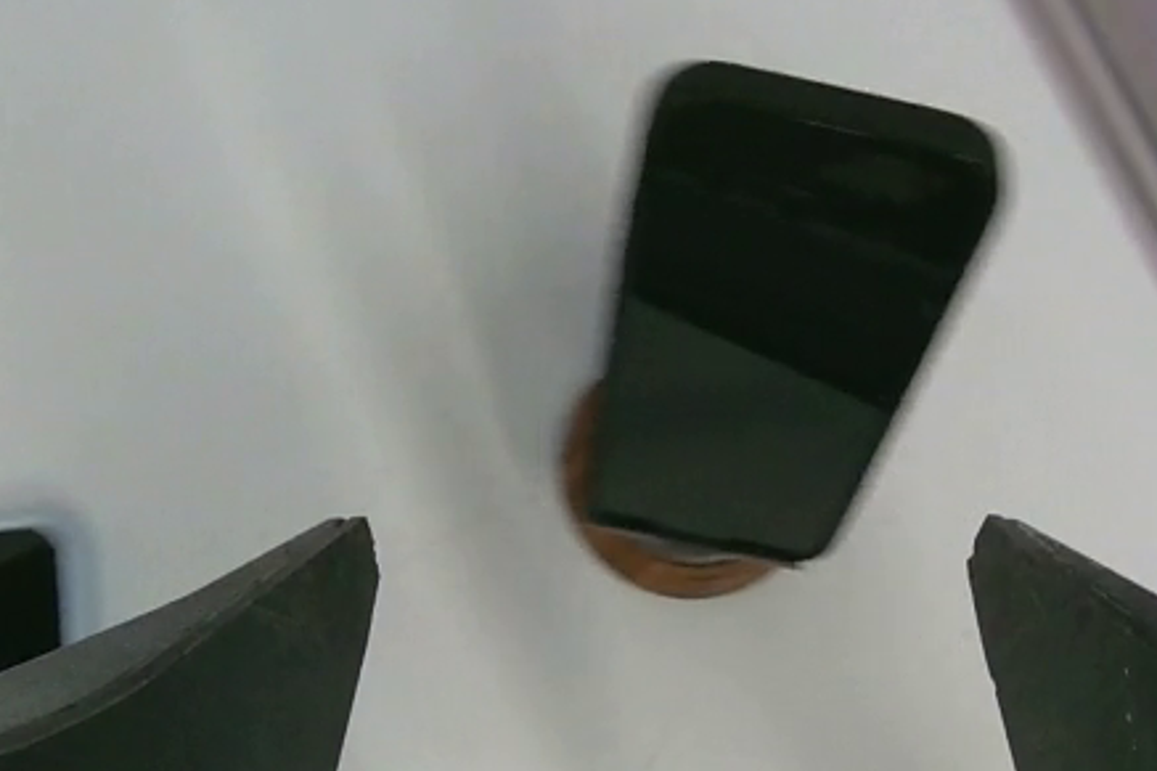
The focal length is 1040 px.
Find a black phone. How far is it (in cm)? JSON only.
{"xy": [811, 221], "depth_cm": 21.5}
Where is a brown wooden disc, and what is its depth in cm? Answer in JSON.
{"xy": [634, 560], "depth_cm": 36.5}
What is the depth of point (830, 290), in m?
0.228
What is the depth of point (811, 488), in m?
0.282
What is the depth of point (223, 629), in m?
0.103
